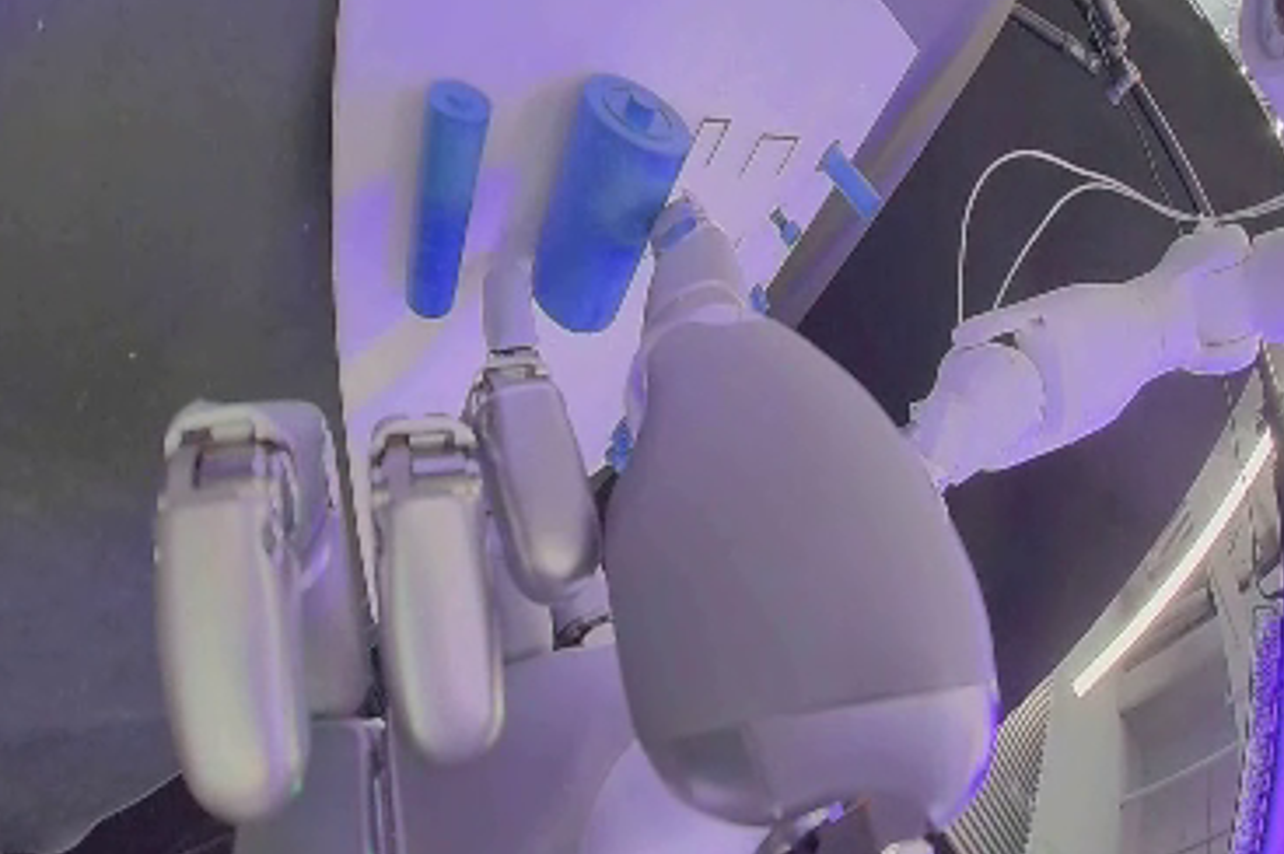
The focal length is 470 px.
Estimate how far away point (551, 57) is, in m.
0.108
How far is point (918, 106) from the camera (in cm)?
41.1
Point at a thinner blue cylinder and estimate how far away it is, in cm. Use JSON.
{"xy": [449, 194], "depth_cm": 9.7}
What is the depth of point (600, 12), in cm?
10.8
